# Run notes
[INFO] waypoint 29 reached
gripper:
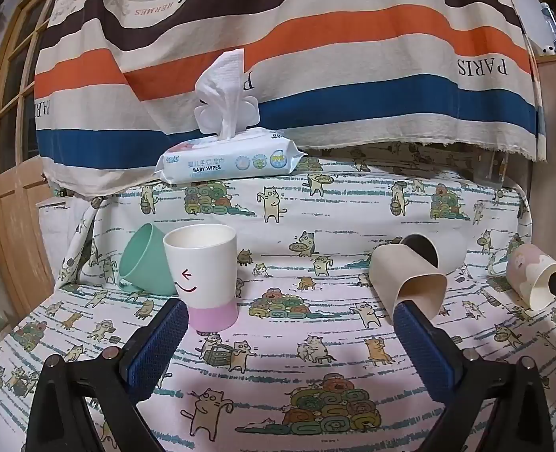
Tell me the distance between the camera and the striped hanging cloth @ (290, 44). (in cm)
Its depth is about 32.5 centimeters.
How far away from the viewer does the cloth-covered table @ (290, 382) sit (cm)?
18.2 centimeters from the camera.
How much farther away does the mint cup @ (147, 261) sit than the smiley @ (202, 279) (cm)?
My estimate is 5.5 centimeters.
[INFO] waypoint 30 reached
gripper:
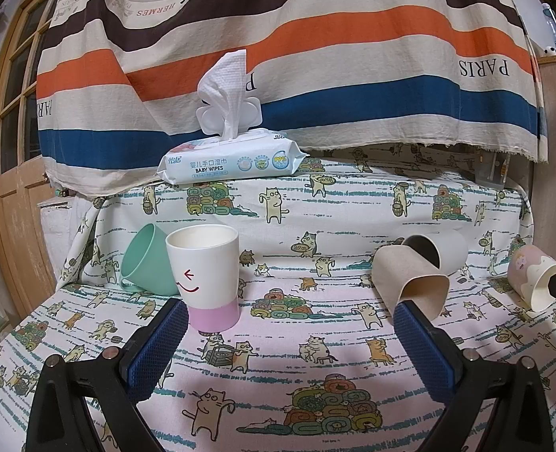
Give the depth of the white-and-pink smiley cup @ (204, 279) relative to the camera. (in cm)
It's about 22.2 centimeters away.
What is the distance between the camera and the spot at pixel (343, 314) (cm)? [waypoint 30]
27.5 centimeters or so.
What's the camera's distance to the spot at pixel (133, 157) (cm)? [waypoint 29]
Maybe 34.2 centimeters.
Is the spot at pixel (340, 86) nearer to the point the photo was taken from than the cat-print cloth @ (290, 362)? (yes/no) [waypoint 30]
no
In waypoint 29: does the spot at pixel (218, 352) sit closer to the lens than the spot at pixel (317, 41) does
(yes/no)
yes
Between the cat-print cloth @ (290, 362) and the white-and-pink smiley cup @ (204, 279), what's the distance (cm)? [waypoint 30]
I get 11.5 centimeters.
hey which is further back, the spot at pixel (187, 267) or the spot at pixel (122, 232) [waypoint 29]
The farther one is the spot at pixel (122, 232).
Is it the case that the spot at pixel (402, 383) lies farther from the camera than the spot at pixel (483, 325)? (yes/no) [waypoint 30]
no
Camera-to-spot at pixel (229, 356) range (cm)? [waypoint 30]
Approximately 21.4 centimeters.
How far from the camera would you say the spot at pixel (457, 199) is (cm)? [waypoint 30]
The depth is 34.6 centimeters.
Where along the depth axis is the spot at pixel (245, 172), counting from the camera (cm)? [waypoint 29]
Its depth is about 33.7 centimeters.
